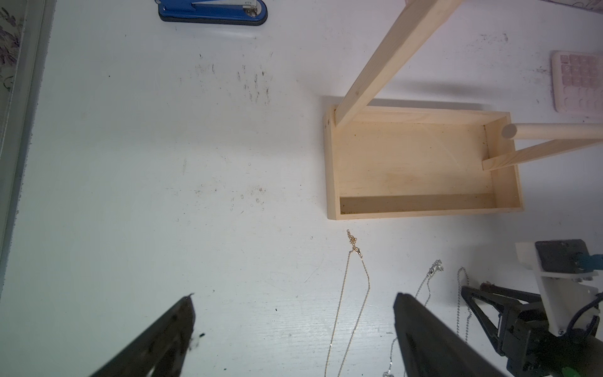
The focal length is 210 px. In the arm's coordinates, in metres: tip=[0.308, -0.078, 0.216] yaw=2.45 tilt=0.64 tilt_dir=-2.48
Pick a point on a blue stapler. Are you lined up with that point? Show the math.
Blue stapler: at (235, 12)
Where the gripper would land if it went straight down: (275, 248)
Offset right in the picture: about -0.063 m
Offset up in the picture: about 0.326 m
Picture right, in the arm's axes = (cos(yaw), sin(yaw)) = (cos(2.45), sin(2.45)) = (-0.770, 0.638)
Picture up, in the arm's axes = (-sin(yaw), cos(yaw)) = (-0.638, -0.770)
Move = offset right * picture right + offset up * picture up = -0.063 * (-0.770, 0.638) + 0.326 * (-0.638, -0.770) = (-0.159, -0.291) m
Target = tip + move = (0.308, -0.078) + (-0.159, -0.291) = (0.149, -0.369) m
Distance to move = sqrt((-0.159)^2 + (-0.291)^2) = 0.332 m
Lined up (within 0.02 m)? 0.332 >= 0.02, so no
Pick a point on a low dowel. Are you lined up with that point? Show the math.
Low dowel: at (528, 131)
Where the gripper would land if it went straight down: (275, 248)
Offset right in the picture: about 0.233 m
Offset up in the picture: about 0.112 m
Picture right, in the arm's axes = (cos(yaw), sin(yaw)) = (cos(2.45), sin(2.45)) = (-0.770, 0.638)
Picture up, in the arm's axes = (-sin(yaw), cos(yaw)) = (-0.638, -0.770)
Move = offset right * picture right + offset up * picture up = 0.233 * (-0.770, 0.638) + 0.112 * (-0.638, -0.770) = (-0.251, 0.062) m
Target = tip + move = (0.308, -0.078) + (-0.251, 0.062) = (0.057, -0.016) m
Distance to move = sqrt((-0.251)^2 + 0.062^2) = 0.259 m
Lined up (within 0.02 m)? 0.259 >= 0.02, so no
